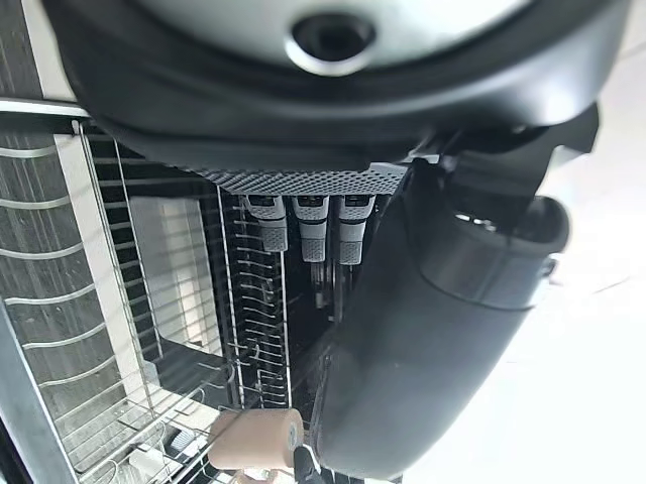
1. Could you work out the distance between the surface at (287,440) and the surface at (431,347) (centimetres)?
41.3 cm
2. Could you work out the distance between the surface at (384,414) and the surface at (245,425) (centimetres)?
41.2 cm
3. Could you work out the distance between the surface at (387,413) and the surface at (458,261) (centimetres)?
4.5 cm
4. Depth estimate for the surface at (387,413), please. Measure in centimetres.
7.5 cm
